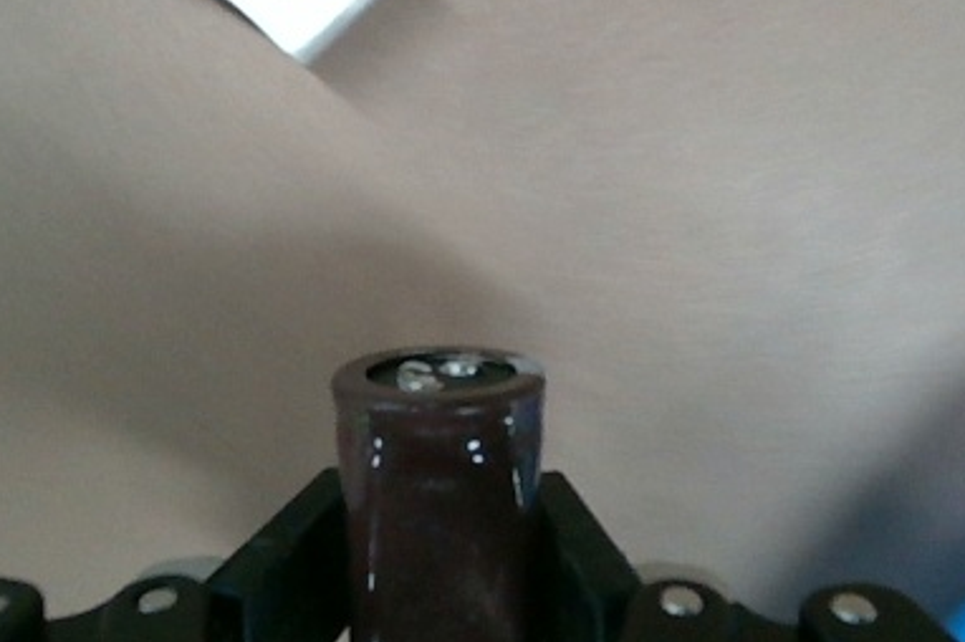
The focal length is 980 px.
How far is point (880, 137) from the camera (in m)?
0.19
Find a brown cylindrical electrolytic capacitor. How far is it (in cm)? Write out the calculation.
Location: (435, 423)
Edges: (349, 562), (531, 562)
Apparent size = 531 - 349 = 182 px
Real size: about 2.4 cm
Depth = focal length * real size / apparent size = 980 * 2.4 / 182 = 12.9 cm
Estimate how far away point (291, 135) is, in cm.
17.6
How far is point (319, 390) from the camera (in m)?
0.18
